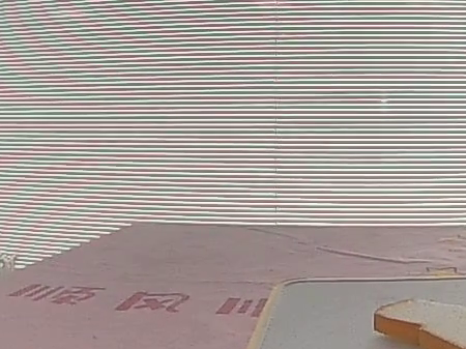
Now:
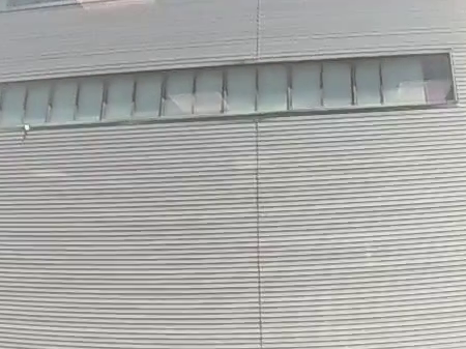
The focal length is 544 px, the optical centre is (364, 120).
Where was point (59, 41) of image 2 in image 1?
out of view
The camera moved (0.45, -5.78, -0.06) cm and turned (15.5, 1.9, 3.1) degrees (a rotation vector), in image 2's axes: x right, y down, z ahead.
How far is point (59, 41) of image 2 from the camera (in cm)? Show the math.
Same point in image 1: out of view, so can't triangulate
Estimated depth ≈ 125.3 cm
